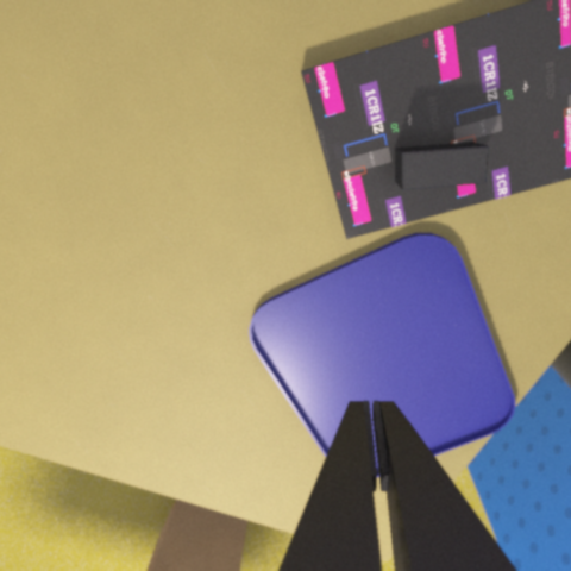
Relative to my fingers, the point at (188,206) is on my left.
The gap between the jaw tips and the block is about 26.0 cm.
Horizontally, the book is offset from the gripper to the right.
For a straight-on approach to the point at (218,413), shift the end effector 14.9 cm left and 25.9 cm down.
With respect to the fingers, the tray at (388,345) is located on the right.
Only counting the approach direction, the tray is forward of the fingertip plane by 29.5 cm.
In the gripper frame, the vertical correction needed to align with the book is 7.9 cm up.
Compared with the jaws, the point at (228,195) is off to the left.
